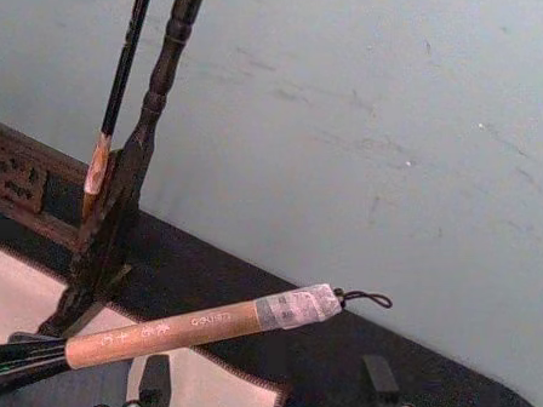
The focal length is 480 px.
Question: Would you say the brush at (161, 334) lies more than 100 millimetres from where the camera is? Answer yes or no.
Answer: yes

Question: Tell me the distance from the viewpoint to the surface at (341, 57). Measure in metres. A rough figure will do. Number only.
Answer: 0.40

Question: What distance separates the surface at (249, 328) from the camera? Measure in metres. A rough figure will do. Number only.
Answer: 0.19

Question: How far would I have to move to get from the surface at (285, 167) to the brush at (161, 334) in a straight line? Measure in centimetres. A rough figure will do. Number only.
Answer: 27

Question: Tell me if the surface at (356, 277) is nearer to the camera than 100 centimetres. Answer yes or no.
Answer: yes

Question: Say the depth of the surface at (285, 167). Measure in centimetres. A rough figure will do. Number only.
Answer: 44

